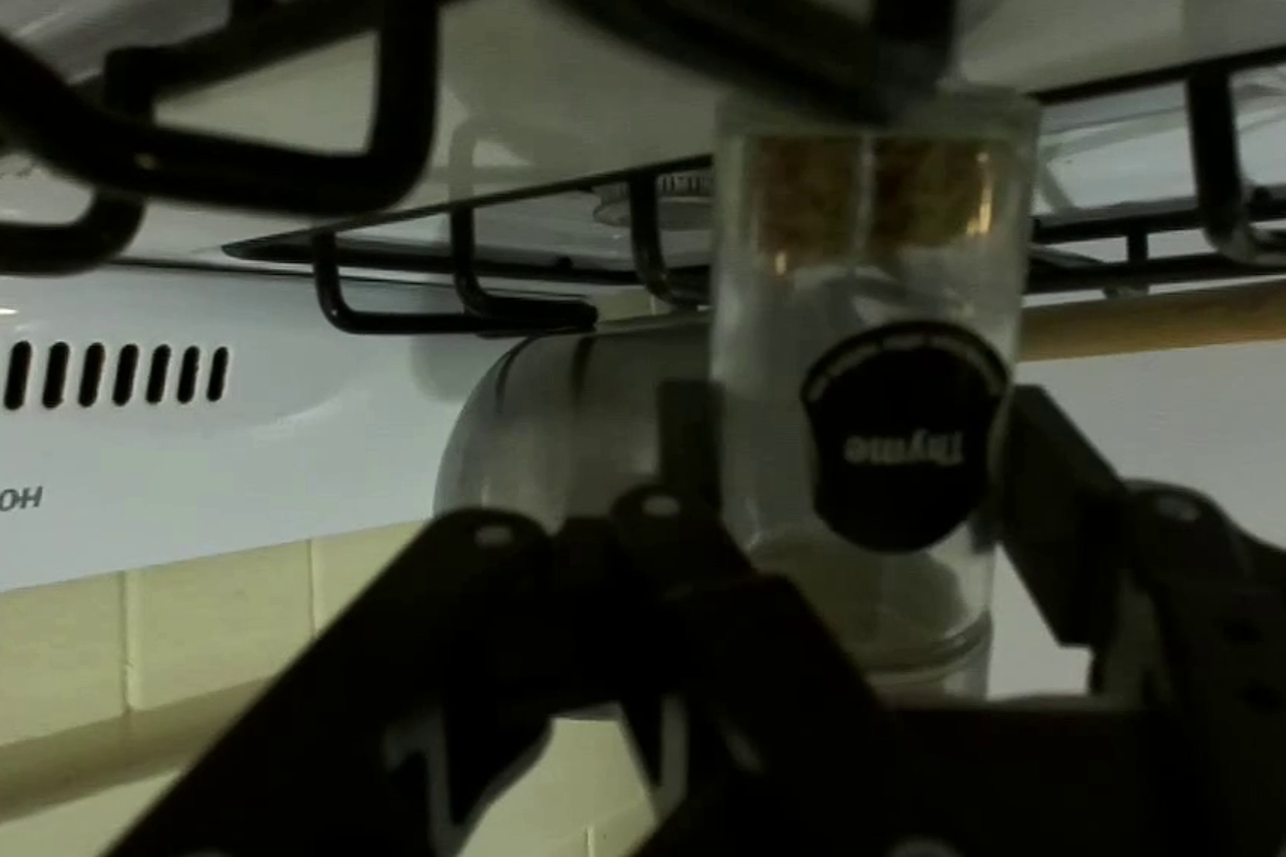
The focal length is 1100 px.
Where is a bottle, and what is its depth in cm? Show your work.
Position in the image: (874, 215)
Endpoints: (713, 377), (1007, 398)
Span in the image = sqrt((1007 - 713)^2 + (398 - 377)^2) = 295 px
Real span ≈ 3.8 cm
Depth = focal length * real span / span in the image = 1100 * 3.8 / 295 = 14.2 cm
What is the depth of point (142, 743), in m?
0.420
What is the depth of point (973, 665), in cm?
15.4
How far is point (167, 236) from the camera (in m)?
0.302
